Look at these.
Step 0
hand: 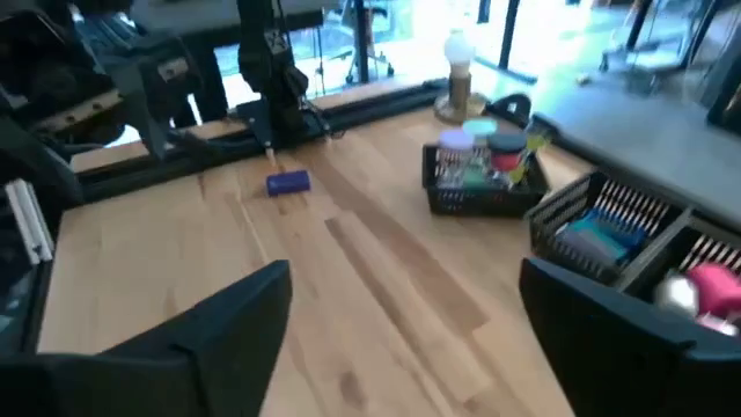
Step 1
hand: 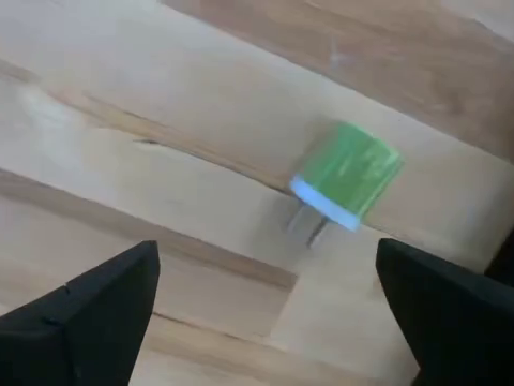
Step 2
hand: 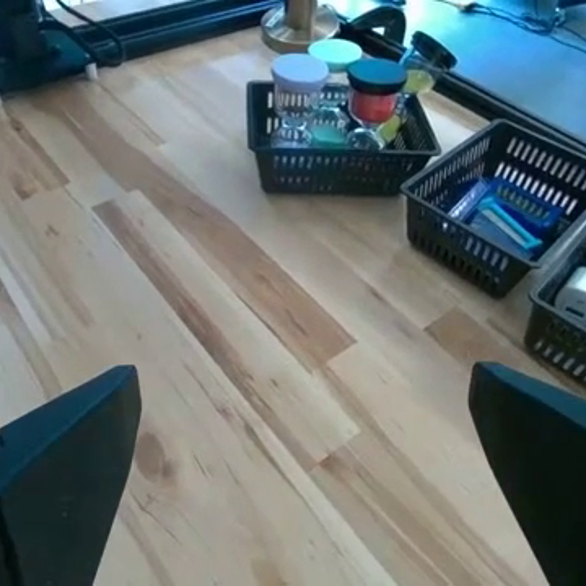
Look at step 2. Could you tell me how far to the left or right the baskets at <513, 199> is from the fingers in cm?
20.0 to the right
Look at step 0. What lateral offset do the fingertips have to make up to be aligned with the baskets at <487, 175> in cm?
12.6 to the right
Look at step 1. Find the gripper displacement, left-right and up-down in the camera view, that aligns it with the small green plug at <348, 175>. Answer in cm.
3.2 to the right and 1.3 up
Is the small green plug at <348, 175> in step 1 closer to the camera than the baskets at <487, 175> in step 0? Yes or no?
yes
